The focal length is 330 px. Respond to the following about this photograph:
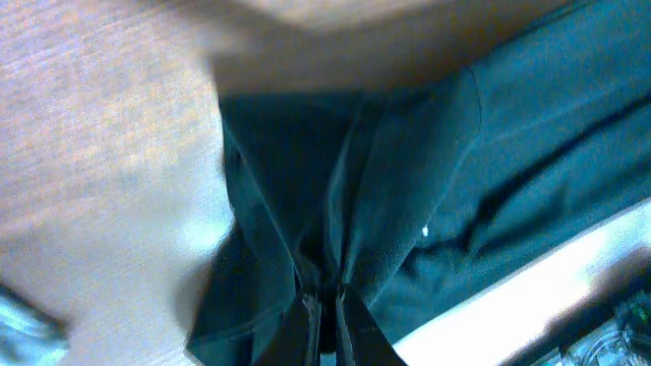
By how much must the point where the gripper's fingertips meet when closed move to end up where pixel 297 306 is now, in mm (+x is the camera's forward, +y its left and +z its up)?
(-19, 6, 5)

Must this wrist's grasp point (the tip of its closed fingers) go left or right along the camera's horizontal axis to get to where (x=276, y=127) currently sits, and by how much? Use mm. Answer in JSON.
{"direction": "left", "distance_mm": 37}

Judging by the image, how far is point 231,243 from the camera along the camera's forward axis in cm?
26.6

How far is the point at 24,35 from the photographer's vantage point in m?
0.199

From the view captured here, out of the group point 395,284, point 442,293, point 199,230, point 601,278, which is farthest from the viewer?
point 601,278

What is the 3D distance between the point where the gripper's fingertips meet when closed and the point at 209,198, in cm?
18.2

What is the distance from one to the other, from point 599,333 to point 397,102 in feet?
1.232

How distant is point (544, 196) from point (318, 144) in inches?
9.03

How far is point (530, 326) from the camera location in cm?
38.3

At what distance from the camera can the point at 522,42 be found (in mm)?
261

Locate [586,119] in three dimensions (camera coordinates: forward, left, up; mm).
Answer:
(301, -238, 59)

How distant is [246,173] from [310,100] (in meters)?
0.073

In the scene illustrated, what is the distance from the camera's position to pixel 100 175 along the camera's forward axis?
229 mm

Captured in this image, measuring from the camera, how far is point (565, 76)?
0.278 m

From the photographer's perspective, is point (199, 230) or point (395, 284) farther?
point (395, 284)

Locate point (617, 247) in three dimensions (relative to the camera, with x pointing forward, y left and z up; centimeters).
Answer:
(38.6, -34.3, -7.6)

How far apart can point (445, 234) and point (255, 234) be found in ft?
0.561

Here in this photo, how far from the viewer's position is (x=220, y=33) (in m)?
0.225

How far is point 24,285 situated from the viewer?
0.235 m

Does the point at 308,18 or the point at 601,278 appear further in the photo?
the point at 601,278

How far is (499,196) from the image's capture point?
303 mm

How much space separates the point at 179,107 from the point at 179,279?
0.135 meters

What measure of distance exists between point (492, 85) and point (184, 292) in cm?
29.8

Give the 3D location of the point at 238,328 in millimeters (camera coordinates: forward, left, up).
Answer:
(266, 72, -118)

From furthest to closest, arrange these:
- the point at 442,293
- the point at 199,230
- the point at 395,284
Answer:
the point at 442,293 → the point at 395,284 → the point at 199,230

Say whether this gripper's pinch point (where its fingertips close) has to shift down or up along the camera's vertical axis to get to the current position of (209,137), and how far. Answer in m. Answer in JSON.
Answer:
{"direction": "up", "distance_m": 0.067}
